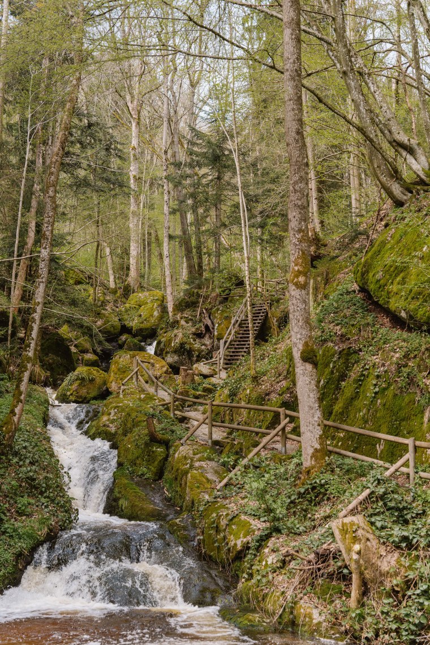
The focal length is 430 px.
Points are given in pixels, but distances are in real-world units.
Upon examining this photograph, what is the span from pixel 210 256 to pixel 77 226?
1086cm

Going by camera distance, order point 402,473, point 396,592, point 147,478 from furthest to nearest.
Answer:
point 147,478, point 402,473, point 396,592

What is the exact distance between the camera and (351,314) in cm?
907

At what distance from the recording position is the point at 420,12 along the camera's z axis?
8.24m

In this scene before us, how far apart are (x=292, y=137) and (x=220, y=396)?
8.75 meters

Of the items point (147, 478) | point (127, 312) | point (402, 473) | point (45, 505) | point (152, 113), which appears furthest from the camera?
point (152, 113)

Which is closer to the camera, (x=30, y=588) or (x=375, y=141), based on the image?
(x=30, y=588)

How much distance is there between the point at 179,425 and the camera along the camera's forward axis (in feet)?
39.9

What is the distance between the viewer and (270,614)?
16.8ft

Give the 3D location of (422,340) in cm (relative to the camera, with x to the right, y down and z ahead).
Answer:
(340, 29, 705)

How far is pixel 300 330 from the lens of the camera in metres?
6.75

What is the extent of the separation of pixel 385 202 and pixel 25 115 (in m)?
10.5

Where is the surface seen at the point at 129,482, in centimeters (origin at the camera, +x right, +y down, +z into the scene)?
(-196, 366, 984)

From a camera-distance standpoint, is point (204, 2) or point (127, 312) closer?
point (204, 2)

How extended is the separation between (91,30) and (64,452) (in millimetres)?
9852

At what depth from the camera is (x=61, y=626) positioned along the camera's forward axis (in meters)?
5.27

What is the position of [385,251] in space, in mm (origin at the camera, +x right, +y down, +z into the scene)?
(3362, -1404, 8492)

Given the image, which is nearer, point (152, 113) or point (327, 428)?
point (327, 428)

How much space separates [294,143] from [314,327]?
14.1 feet

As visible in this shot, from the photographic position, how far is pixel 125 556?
7051 mm

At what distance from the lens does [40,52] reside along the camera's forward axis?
8609mm

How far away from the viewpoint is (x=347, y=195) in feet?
56.6

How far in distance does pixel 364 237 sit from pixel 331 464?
8.13m
